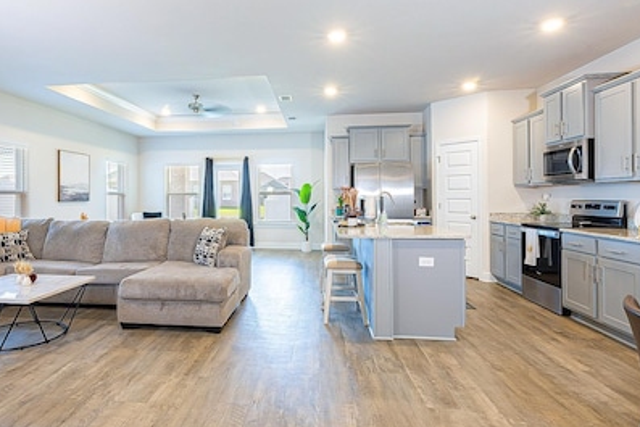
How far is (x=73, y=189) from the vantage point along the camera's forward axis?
6664 mm

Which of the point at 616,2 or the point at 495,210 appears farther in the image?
the point at 495,210

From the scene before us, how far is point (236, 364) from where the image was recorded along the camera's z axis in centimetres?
298

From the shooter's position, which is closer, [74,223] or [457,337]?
[457,337]

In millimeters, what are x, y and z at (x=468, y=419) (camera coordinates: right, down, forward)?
(762, 1100, 2424)

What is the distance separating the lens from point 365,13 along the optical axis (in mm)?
3395

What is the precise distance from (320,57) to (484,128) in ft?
9.73

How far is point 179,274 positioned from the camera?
148 inches

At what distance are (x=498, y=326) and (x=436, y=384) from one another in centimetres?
161

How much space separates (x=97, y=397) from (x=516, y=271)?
478cm

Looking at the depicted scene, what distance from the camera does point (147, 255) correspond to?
4597 mm

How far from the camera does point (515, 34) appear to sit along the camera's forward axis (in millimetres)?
4085

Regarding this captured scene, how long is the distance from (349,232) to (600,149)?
261cm

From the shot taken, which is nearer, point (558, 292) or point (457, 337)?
point (457, 337)

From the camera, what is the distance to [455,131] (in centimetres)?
659

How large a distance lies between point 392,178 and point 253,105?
110 inches

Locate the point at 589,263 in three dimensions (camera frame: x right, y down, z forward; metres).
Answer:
(2.35, 0.44, 4.21)

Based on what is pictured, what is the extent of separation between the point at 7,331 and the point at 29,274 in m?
0.68

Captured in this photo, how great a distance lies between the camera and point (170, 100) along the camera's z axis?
277 inches

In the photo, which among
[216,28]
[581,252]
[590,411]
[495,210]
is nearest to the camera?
[590,411]

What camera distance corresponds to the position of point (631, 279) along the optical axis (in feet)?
12.2

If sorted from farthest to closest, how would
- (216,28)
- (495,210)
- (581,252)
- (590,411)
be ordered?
1. (495,210)
2. (581,252)
3. (216,28)
4. (590,411)

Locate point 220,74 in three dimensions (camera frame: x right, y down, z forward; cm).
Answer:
(-121, -163, 482)
